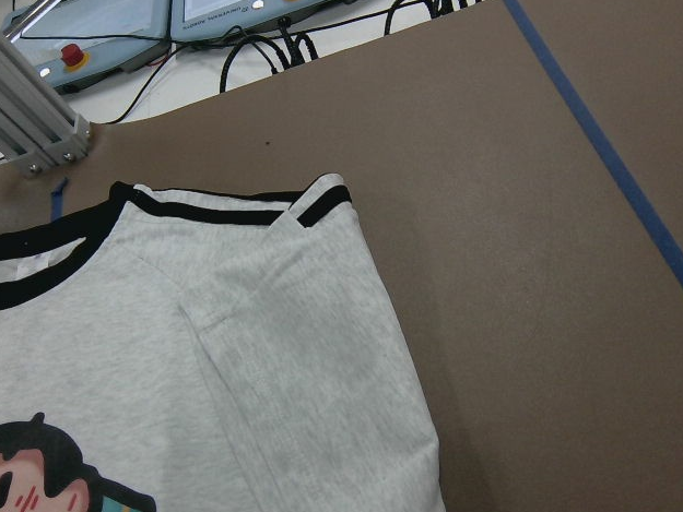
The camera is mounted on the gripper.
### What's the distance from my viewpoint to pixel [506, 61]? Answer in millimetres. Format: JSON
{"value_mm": 375}

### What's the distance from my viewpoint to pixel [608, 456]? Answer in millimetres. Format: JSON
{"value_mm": 230}

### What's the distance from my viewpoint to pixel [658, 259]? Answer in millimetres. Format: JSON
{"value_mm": 271}

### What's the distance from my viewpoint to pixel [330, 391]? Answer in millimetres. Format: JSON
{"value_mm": 270}

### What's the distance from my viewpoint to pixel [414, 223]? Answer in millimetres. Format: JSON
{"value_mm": 323}

